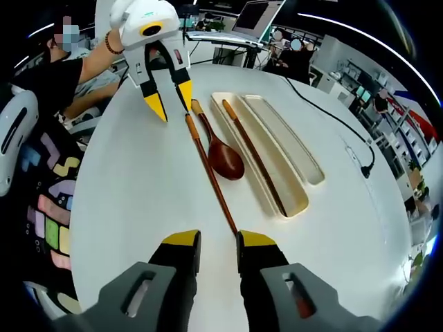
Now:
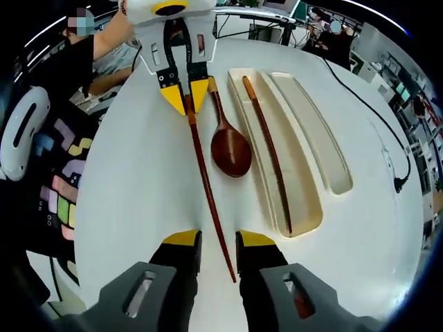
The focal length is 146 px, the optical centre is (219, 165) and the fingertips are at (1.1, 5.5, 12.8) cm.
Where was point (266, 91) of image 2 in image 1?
[244, 111]
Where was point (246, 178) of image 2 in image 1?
[241, 181]
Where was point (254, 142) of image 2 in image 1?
[245, 153]
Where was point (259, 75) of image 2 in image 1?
[237, 98]
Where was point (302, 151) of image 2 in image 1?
[283, 158]
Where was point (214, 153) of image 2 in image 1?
[212, 164]
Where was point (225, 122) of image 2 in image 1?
[215, 139]
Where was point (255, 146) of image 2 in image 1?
[246, 156]
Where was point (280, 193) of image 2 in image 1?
[270, 190]
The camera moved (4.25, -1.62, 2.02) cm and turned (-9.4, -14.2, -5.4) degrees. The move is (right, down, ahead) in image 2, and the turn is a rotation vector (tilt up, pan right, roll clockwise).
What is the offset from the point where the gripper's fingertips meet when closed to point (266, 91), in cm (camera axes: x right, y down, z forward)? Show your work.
Match in image 1: (244, 111)
Lens distortion: too large to triangulate
Estimated depth ≈ 19.0 cm
Right of the camera ≈ 7.1 cm
Down from the camera ≈ -11.0 cm
Offset = (right, down, depth) - fingertips = (7.1, -11.0, 19.0) - (1.1, 5.5, 12.8) = (6.0, -16.5, 6.2) cm
Between the fingers? no
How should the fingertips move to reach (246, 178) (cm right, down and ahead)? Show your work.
Match in image 1: (241, 181)
Lens distortion: small
With the camera's turn undone = (241, 181) rotated by (9.4, 14.2, 5.4) degrees = (279, 161)
Disparity in x = 279 - 246 = 33 px
Pixels from centre = 279 - 219 = 60 px
Depth = (focal length · move right - pixels from centre · move ahead) / disparity = (146 · 4.25 - 60 · 2.02) / 33 = (620.5 - 121.2) / 33 = 499.3 / 33 = 15.1 cm
Right of the camera = (x - centre x) · depth / focal length = (246 - 219) · 15.1 / 146 = 2.8 cm
Down from the camera = (y - centre y) · depth / focal length = (178 - 165) · 15.1 / 146 = 1.3 cm
Offset = (right, down, depth) - fingertips = (2.8, 1.3, 15.1) - (1.1, 5.5, 12.8) = (1.7, -4.2, 2.3) cm
Between the fingers? no
